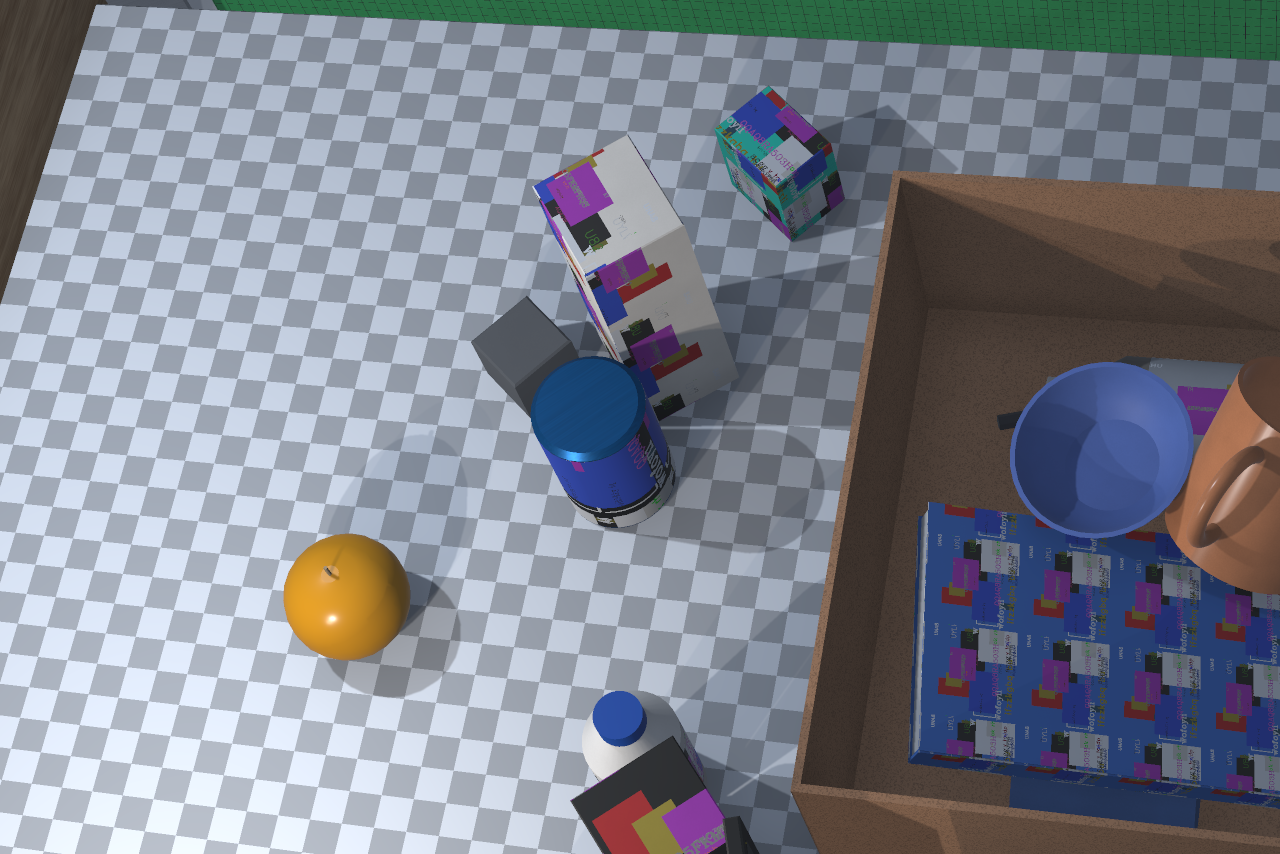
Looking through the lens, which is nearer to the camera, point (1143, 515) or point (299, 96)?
point (1143, 515)

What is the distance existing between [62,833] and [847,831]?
0.540 m

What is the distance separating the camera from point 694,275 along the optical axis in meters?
1.699

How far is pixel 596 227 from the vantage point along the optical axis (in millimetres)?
1660

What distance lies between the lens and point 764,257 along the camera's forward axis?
6.116ft

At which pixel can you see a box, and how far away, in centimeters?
(780, 163), 180.8 centimeters

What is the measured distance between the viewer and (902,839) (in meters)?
1.557

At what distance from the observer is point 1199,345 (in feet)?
5.799

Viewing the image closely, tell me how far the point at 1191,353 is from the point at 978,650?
316 millimetres

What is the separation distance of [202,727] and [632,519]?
313mm

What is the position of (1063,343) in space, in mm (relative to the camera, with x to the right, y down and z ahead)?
(277, -55, 1787)

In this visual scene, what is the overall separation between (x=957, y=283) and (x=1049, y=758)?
36.9 centimetres

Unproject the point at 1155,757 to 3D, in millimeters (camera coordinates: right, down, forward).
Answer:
(292, 187, 1552)

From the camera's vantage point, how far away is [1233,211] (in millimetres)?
1637

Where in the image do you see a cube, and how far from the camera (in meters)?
[523, 351], 1.812 meters

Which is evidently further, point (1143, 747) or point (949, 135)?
point (949, 135)

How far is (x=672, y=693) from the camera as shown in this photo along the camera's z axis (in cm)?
173.7

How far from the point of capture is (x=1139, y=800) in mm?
1579

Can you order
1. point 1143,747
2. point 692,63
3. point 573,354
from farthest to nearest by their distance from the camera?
point 692,63 > point 573,354 > point 1143,747
